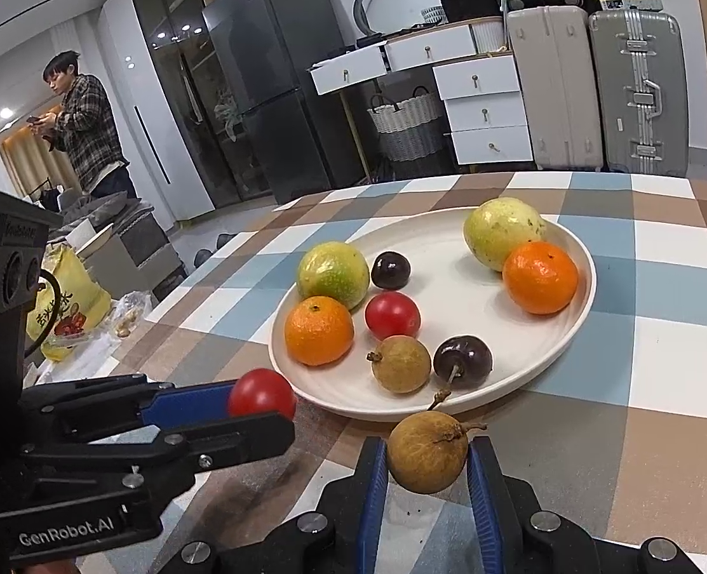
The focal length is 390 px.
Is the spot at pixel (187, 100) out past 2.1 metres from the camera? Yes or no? yes
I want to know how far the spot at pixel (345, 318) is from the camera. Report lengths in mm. It's about 246 millimetres away.
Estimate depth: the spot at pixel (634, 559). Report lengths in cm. 4.8 centimetres, roughly.
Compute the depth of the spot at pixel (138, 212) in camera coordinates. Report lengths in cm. Close to 190.5 centimetres.
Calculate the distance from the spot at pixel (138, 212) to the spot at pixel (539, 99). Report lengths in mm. Roughly 2148 millimetres.
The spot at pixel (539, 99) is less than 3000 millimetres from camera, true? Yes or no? yes
